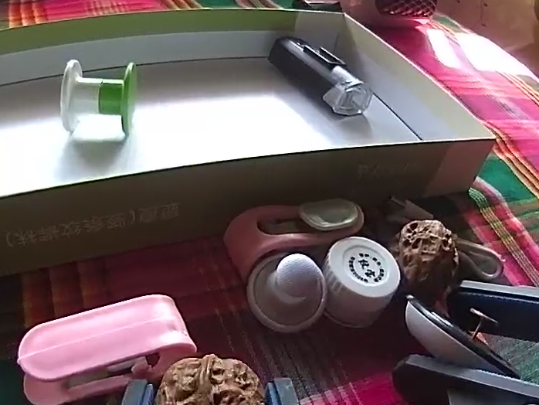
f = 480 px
<question>If you stuck a marker halfway between the walnut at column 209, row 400 and the white round cap at column 360, row 271, which side of the marker would the white round cap at column 360, row 271 be on, right or left?</question>
<answer>right</answer>
<question>To slide the walnut toward the white round cap at column 360, row 271, which way should I push it, right or left, from the camera's view?</question>
<answer>right</answer>
